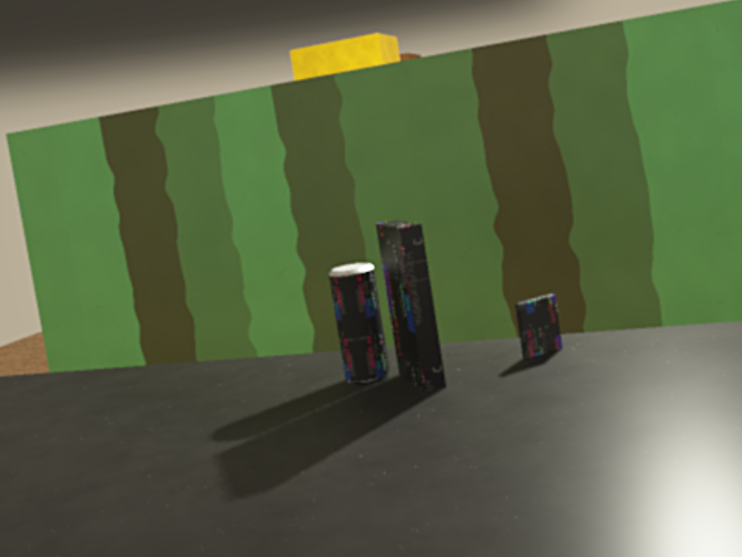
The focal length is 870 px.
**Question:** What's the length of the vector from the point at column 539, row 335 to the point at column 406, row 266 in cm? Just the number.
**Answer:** 20

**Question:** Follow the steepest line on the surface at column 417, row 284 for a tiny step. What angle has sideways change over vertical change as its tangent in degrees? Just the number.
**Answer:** 1

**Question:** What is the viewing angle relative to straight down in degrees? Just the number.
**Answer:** 81

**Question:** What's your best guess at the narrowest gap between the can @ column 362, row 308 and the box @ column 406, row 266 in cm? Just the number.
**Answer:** 1

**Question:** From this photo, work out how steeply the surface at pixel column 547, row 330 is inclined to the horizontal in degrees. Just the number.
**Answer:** 90

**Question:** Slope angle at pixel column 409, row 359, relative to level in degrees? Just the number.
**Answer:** 90

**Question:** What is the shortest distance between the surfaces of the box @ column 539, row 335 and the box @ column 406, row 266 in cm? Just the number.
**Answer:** 11

